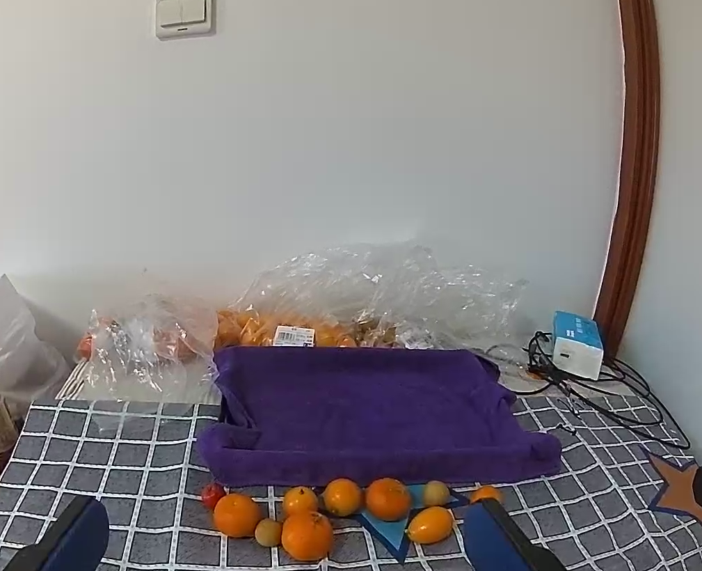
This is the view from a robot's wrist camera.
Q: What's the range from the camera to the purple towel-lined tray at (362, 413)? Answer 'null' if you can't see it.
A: 48.0 cm
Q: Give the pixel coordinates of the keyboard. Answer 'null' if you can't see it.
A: null
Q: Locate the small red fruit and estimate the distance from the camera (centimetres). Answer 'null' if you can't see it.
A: (212, 494), 32.4 cm
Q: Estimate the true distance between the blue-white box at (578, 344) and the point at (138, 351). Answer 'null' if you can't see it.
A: 65.0 cm
